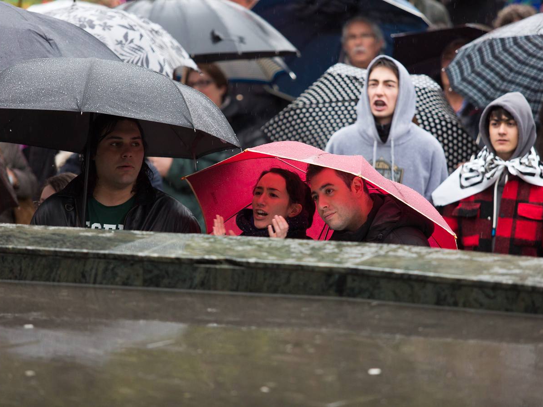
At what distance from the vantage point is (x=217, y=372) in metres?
5.95

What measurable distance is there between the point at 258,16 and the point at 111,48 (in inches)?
189

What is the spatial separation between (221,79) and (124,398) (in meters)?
12.7

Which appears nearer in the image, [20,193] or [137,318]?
[137,318]

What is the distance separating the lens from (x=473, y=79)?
54.4 ft

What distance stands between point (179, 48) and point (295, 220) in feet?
12.1

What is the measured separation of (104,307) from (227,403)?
201cm

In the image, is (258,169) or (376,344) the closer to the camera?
(376,344)

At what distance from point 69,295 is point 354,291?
3.55 ft

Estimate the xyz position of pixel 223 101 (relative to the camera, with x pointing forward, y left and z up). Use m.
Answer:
(18.47, 0.43, 0.90)

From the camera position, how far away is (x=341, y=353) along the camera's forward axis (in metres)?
6.32

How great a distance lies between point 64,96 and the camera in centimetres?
988

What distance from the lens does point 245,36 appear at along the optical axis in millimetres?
17594

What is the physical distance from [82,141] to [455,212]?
2.93 m

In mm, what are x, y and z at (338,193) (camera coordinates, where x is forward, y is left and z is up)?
(10891, -348, 53)

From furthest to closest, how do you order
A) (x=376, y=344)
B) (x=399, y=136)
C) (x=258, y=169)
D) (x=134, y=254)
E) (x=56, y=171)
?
(x=56, y=171) → (x=399, y=136) → (x=258, y=169) → (x=134, y=254) → (x=376, y=344)

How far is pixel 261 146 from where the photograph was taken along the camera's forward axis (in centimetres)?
1087

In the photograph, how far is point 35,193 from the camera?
56.7 ft

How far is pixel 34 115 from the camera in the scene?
12.1 m

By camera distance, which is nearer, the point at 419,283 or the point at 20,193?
the point at 419,283

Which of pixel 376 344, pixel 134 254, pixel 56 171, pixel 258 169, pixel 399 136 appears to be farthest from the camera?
pixel 56 171

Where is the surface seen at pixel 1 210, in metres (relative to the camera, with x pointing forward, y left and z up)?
(14.18, 1.83, -0.04)

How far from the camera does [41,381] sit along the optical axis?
5793mm
